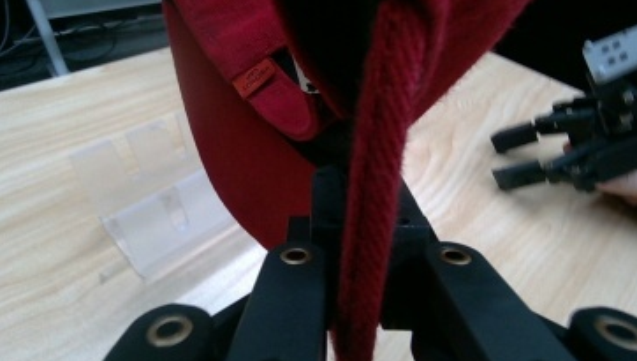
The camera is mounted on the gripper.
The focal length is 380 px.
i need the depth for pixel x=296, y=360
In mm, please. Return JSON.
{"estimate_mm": 52}
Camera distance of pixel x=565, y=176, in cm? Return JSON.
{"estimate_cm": 40.7}
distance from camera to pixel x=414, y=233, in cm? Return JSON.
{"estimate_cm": 8.0}
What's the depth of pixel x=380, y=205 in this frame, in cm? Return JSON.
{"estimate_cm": 6.5}
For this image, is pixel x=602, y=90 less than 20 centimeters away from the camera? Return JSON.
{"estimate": false}
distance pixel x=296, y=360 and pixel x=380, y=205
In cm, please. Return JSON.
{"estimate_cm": 2.7}
